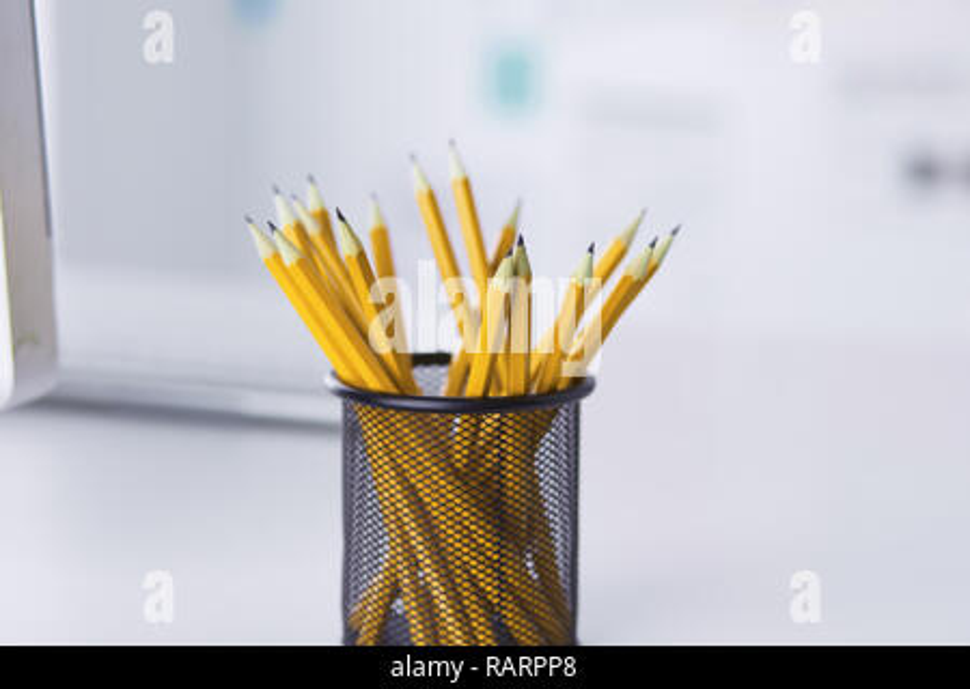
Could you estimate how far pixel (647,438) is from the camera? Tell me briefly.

0.913 meters from the camera.

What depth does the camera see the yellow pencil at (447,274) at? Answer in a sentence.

The yellow pencil at (447,274) sits about 0.666 meters away.

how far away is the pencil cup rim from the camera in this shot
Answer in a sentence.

I'd say 0.616 meters.

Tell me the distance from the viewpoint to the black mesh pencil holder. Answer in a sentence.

It's about 0.628 meters away.

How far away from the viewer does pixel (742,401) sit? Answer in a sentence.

I'd estimate 0.965 meters.

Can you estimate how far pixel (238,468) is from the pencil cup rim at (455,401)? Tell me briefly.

0.272 meters

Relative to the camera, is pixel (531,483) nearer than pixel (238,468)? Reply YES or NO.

YES

